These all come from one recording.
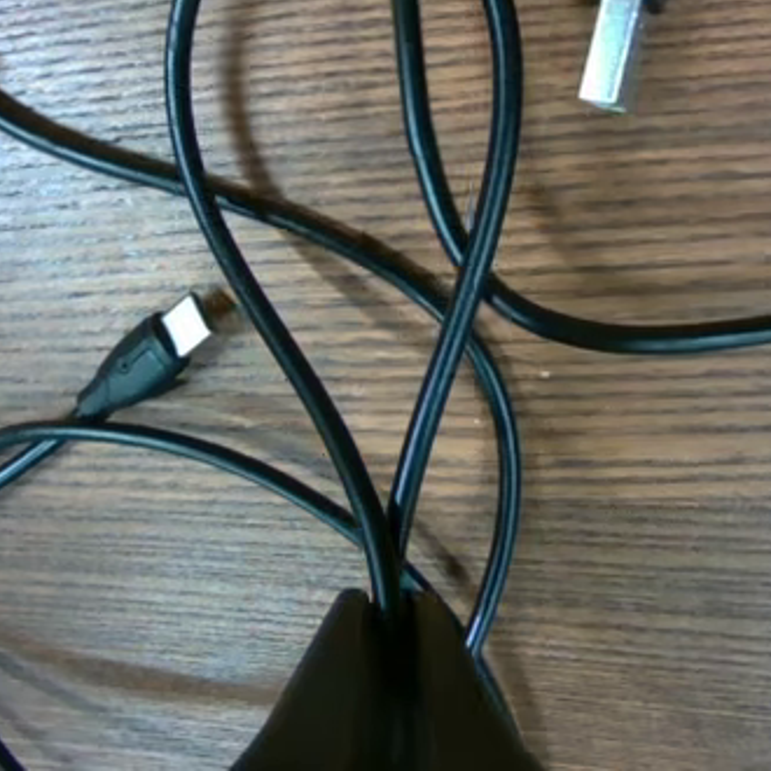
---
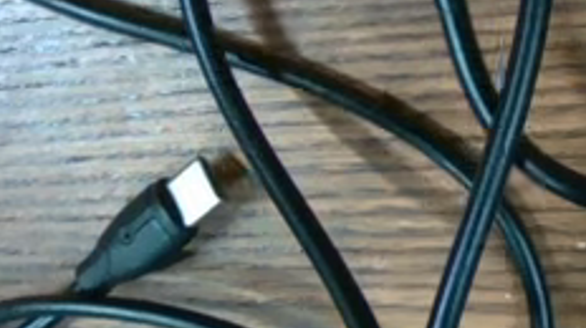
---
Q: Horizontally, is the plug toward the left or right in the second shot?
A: left
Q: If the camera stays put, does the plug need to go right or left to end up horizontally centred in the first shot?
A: right
